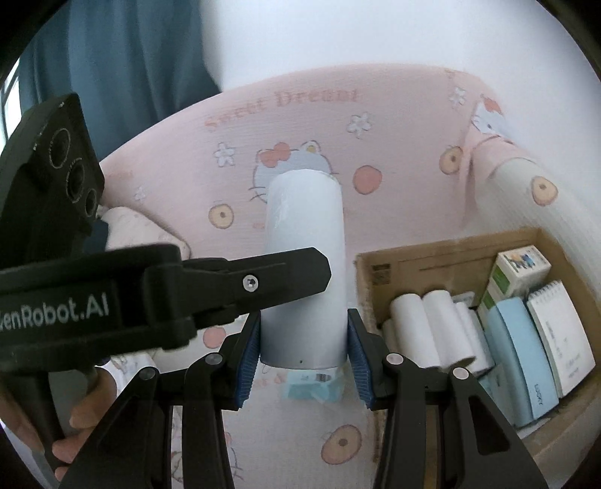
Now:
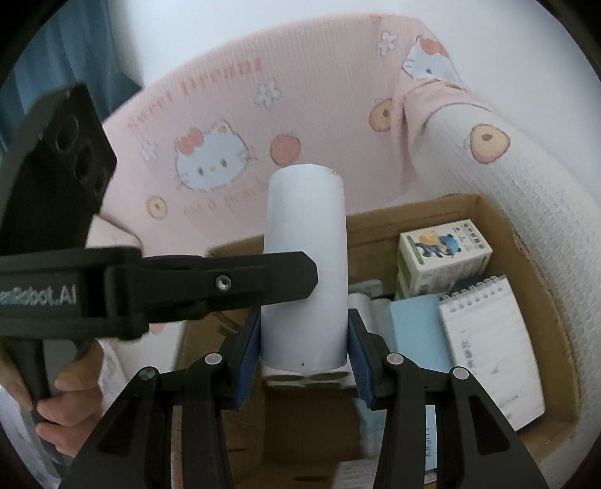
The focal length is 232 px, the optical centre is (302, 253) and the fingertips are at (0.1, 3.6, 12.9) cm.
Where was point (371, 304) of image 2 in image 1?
[468, 311]
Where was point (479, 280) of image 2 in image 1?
[546, 284]
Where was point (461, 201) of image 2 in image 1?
[529, 232]
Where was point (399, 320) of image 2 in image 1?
[505, 315]
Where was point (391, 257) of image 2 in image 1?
[486, 273]
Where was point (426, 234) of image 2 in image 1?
[513, 253]
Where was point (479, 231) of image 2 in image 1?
[541, 252]
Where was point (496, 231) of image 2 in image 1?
[552, 252]
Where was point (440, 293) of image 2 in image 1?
[521, 296]
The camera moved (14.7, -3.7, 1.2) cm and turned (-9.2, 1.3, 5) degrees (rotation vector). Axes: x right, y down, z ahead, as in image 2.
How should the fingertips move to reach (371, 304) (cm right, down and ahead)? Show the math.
Same point in image 1: (468, 311)
Lens distortion: too large to triangulate
Estimated depth: about 24.8 cm
Right of the camera: about 7.7 cm
Down from the camera: about 5.7 cm
Offset = (right, down, depth) - fingertips = (7.7, 5.7, 24.8) - (0.1, 3.6, 12.9) = (7.6, 2.1, 11.9) cm
Between the fingers? no
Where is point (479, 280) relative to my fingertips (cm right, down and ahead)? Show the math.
Same point in image 1: (546, 284)
Lens distortion: too large to triangulate
Estimated depth: about 17.6 cm
Right of the camera: about 17.3 cm
Down from the camera: about 2.7 cm
Offset = (right, down, depth) - fingertips = (17.3, 2.7, 17.6) - (0.1, 3.6, 12.9) = (17.2, -0.9, 4.7) cm
Between the fingers? no
